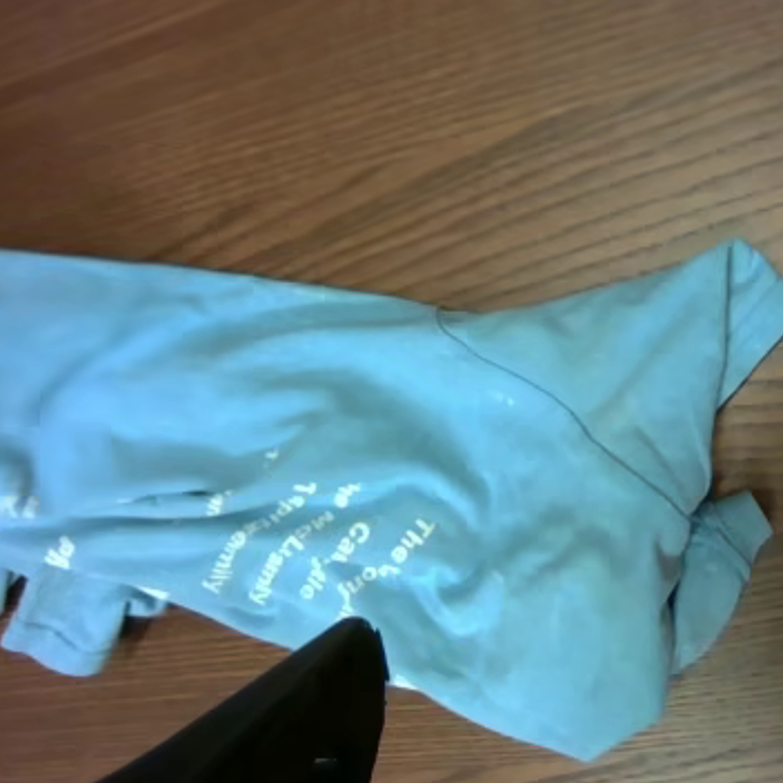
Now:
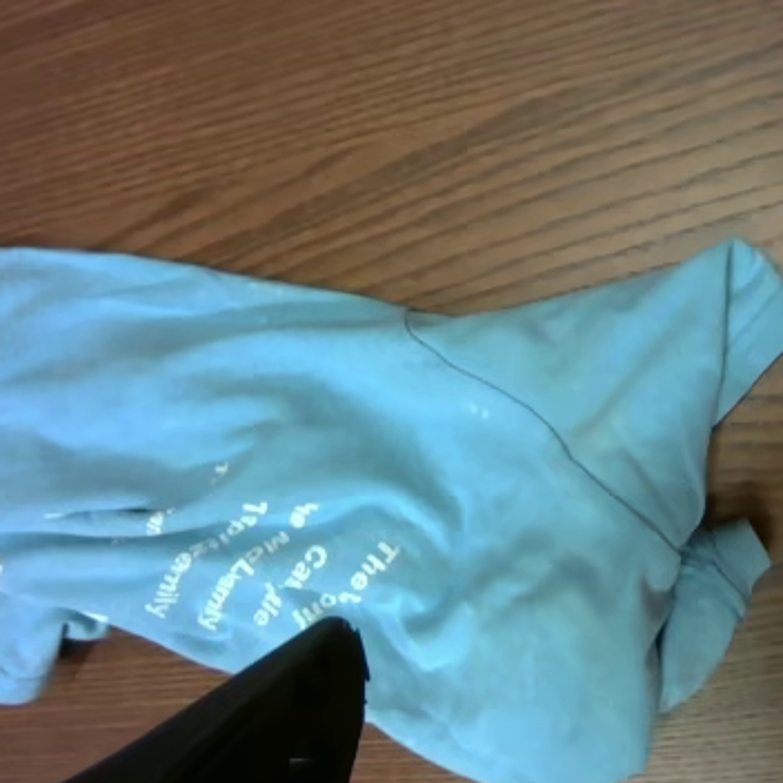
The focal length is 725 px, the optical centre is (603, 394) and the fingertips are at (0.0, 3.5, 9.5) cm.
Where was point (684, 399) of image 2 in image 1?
[691, 383]
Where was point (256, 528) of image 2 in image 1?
[304, 508]
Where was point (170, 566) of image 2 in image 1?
[226, 543]
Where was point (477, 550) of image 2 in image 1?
[504, 525]
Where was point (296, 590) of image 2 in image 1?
[342, 564]
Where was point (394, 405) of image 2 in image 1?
[428, 395]
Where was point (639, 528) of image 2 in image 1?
[653, 498]
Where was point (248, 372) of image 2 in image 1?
[294, 367]
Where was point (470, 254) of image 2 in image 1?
[495, 257]
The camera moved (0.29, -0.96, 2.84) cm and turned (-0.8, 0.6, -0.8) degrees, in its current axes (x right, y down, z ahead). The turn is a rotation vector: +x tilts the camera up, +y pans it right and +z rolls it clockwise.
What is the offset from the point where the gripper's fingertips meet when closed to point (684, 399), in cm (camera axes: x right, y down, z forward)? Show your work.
Same point in image 1: (691, 383)
Lens distortion: small
Without the rotation = (691, 383) rotated by (0.8, -0.6, 0.8) degrees = (684, 374)
Parallax in y = 374 − 399 = -25 px
Pixels from centre = 374 − 394 = -20 px
Depth = (focal length × move down − pixels from centre × move ahead) / parallax = (725 × (-0.96) − (-20) × 2.84) / (-25) = (-696 − (-56.8)) / (-25) = -639.2 / (-25) = 25.6 cm
Right of the camera = (x − centre x) × depth / focal length = (684 − 603) × 25.6 / 725 = 2.9 cm
Down from the camera = (y − centre y) × depth / focal length = (399 − 394) × 25.6 / 725 = 0.2 cm
Offset = (right, down, depth) − fingertips = (2.9, 0.2, 25.6) − (0.0, 3.5, 9.5) = (2.9, -3.3, 16.1) cm
Would the fingertips close on that exact spot? no
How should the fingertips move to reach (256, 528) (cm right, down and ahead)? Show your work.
Same point in image 1: (304, 508)
Lens distortion: small
Without the rotation = (304, 508) rotated by (0.8, -0.6, 0.8) degrees = (294, 494)
Parallax in x = 294 − 256 = 38 px
Pixels from centre = 294 − 603 = -309 px
Depth = (focal length × move right − pixels from centre × move ahead) / parallax = (725 × 0.29 − (-309) × 2.84) / 38 = (210.25 − (-877.56)) / 38 = 1087.81 / 38 = 28.6 cm
Right of the camera = (x − centre x) × depth / focal length = (256 − 603) × 28.6 / 725 = -13.7 cm
Down from the camera = (y − centre y) × depth / focal length = (528 − 394) × 28.6 / 725 = 5.3 cm
Offset = (right, down, depth) − fingertips = (-13.7, 5.3, 28.6) − (0.0, 3.5, 9.5) = (-13.7, 1.8, 19.1) cm
Would the fingertips close on that exact spot? no
